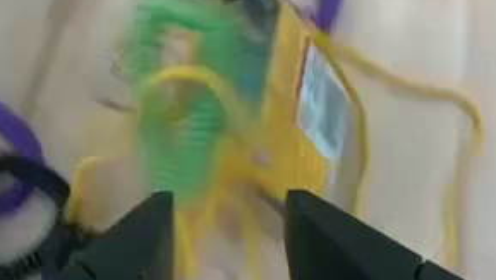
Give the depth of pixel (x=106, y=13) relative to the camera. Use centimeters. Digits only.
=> 25.5
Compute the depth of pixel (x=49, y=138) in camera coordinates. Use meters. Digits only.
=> 0.229
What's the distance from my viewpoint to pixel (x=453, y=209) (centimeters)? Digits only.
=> 24.8
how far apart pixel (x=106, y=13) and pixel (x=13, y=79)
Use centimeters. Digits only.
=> 5.4
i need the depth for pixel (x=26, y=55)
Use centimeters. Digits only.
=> 24.1
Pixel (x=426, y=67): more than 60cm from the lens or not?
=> no
